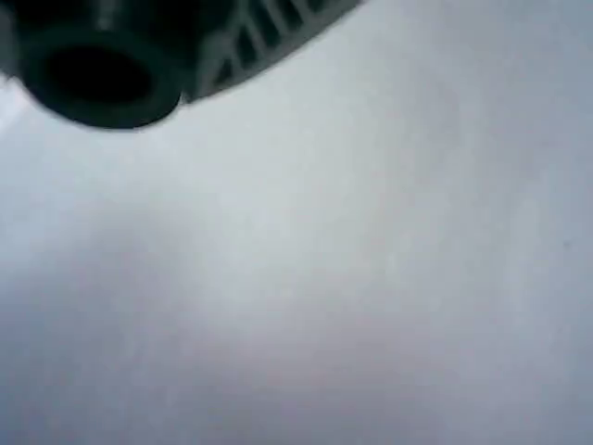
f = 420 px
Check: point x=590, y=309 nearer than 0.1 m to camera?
No.
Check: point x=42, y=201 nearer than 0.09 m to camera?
No.
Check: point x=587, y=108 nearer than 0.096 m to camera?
No.
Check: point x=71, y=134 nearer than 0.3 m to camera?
Yes.
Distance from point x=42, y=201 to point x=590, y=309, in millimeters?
Approx. 247 mm.
